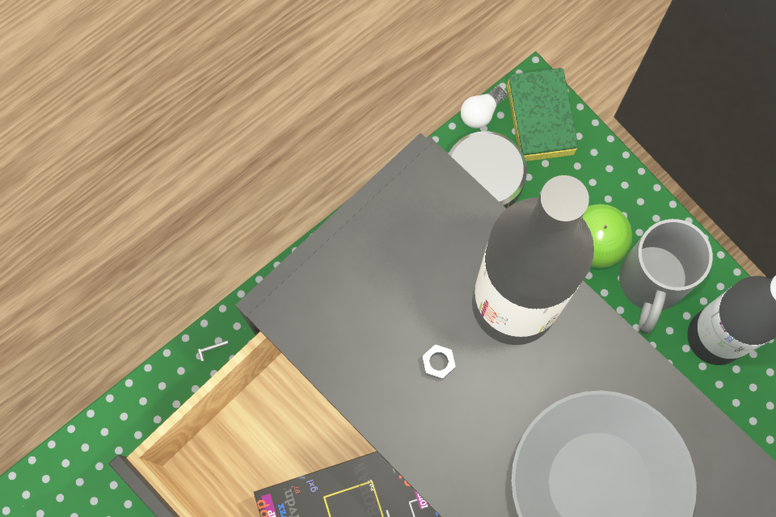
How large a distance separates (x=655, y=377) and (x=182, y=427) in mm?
433

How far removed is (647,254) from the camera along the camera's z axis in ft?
3.75

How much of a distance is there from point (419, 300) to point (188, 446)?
29.1 centimetres

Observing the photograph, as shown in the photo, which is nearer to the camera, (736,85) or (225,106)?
(736,85)

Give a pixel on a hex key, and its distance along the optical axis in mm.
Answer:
(209,348), 1121 mm

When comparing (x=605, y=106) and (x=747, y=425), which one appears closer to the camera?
(x=747, y=425)

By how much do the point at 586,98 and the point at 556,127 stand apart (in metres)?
0.82

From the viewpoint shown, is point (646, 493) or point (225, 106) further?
point (225, 106)

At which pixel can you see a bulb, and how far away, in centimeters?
(482, 107), 115.4 centimeters

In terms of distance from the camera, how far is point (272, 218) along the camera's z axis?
6.201 ft

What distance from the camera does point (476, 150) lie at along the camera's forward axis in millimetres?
1140

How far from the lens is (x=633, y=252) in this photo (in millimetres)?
1077

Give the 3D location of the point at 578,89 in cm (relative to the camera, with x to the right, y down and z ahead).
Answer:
(33.8, -30.1, 194.6)

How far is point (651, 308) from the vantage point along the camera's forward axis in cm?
110.4

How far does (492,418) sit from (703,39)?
31.69 inches

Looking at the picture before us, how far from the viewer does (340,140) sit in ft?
6.32

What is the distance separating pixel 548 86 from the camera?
3.831 feet

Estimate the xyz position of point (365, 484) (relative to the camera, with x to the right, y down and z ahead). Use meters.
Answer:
(-0.021, 0.213, 1.031)

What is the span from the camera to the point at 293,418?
1088 mm
